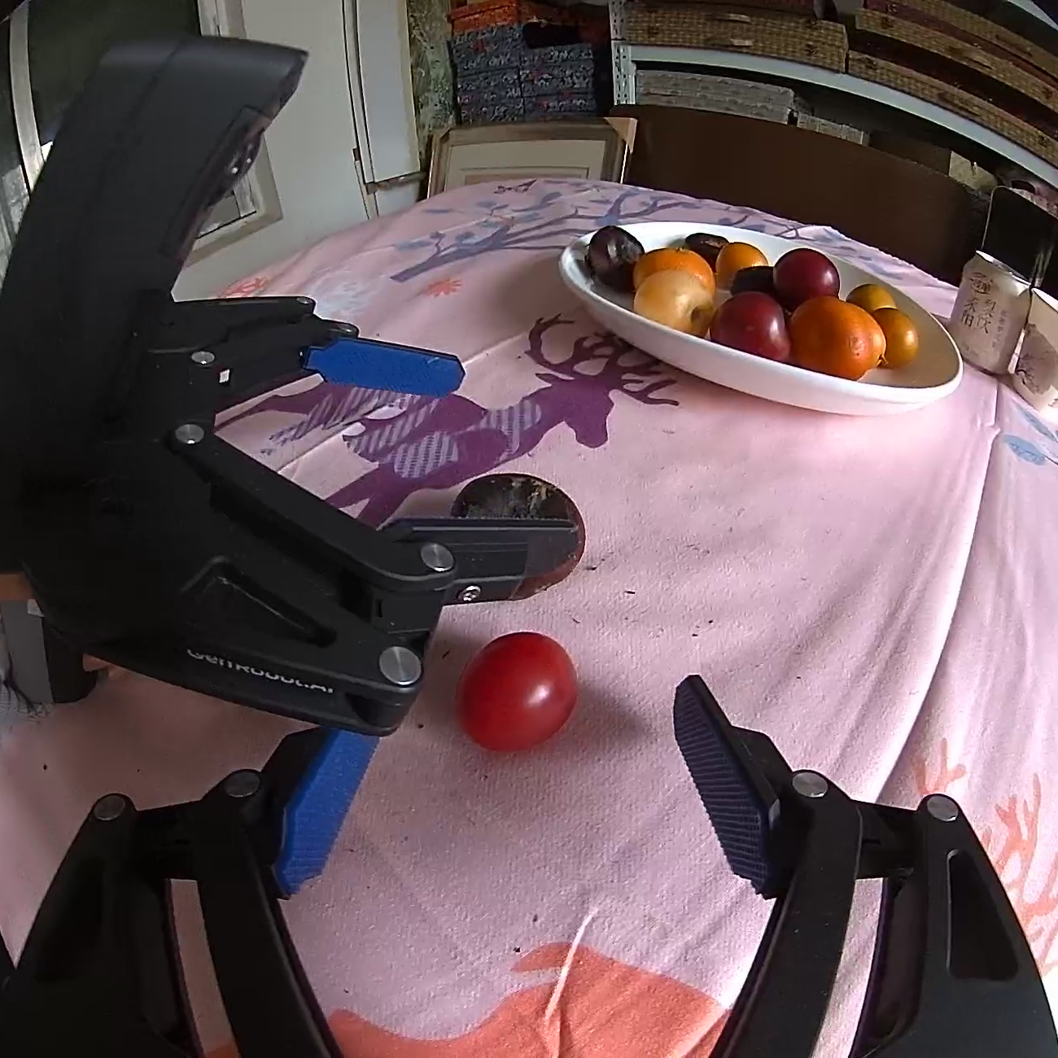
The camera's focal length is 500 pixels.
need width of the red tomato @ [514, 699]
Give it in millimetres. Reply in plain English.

The estimated width of the red tomato @ [514, 699] is 31 mm.

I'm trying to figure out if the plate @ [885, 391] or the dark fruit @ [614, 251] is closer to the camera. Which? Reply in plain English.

Comparing the plate @ [885, 391] with the dark fruit @ [614, 251], the nearer to the camera is the plate.

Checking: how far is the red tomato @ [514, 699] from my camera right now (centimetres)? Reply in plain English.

From the viewpoint of this photo, the red tomato @ [514, 699] is 11.3 cm away.

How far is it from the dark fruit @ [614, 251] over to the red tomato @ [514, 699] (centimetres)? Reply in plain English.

Taking depth into account, the dark fruit @ [614, 251] and the red tomato @ [514, 699] are 26.4 cm apart.

